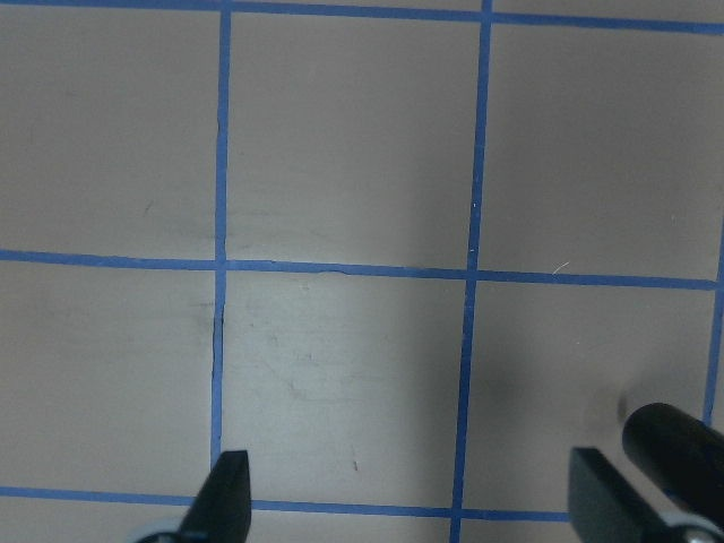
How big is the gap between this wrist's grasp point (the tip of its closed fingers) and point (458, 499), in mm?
404

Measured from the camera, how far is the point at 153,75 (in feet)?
1.59

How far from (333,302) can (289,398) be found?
10.4cm

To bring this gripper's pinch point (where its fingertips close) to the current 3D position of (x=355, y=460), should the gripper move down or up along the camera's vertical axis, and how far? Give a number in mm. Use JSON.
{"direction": "down", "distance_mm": 129}

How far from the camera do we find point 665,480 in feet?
1.32

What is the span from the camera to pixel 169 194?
1.622ft

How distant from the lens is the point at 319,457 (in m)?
0.52

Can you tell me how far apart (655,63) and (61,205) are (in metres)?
0.57

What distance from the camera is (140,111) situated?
1.601 feet

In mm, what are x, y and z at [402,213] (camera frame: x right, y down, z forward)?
(33, -54, 496)

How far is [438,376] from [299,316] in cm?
14.7

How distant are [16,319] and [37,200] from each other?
0.385 feet

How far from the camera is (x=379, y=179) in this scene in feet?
1.62

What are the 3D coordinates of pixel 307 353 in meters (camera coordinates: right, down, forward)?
(-0.058, 0.080, 0.507)

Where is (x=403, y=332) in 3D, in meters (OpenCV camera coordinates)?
(0.035, 0.059, 0.505)

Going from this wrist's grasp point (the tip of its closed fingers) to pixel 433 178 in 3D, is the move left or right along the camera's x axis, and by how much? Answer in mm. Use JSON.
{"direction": "right", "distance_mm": 51}

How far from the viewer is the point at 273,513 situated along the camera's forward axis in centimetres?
52.1

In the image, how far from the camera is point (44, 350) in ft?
1.66

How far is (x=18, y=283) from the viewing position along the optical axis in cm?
50.2

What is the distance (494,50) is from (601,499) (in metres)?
0.45

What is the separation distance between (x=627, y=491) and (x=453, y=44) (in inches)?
17.58

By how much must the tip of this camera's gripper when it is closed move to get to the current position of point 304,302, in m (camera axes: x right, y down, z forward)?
(-0.072, -0.028, 0.343)
